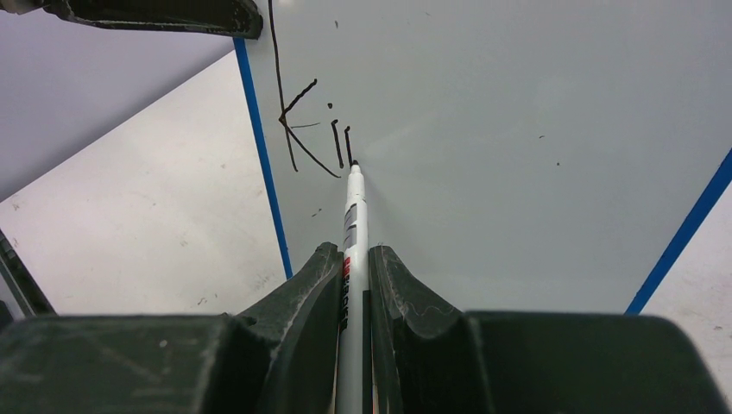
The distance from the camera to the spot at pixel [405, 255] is 223mm.
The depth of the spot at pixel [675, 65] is 128mm.
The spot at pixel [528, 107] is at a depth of 153mm.
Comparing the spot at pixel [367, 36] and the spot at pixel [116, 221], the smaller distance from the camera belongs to the spot at pixel [367, 36].
